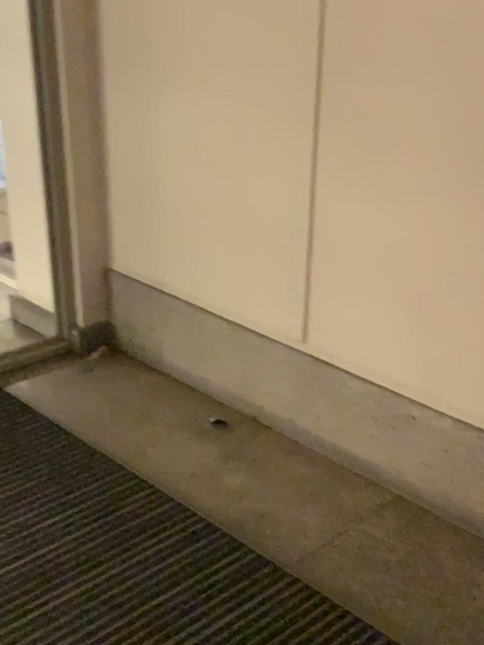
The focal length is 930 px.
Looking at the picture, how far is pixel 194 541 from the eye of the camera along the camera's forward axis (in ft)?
7.79

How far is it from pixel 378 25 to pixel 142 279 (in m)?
1.31

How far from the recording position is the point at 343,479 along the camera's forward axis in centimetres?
263

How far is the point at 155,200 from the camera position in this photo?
10.0 ft

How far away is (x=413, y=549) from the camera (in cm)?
233

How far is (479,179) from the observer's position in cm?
214

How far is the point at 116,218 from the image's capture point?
3.23 meters

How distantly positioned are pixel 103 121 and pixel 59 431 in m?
1.04

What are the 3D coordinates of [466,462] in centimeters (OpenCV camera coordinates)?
(58, 36, 238)

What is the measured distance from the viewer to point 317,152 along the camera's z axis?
8.18 feet

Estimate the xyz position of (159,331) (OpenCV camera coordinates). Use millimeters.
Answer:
(-282, 32, 3204)

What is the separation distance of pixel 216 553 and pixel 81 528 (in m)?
0.37

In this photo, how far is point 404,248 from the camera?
2.36m

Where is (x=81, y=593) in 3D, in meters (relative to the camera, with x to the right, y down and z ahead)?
(-0.38, 0.64, 2.18)

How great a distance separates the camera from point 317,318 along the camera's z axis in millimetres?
2665
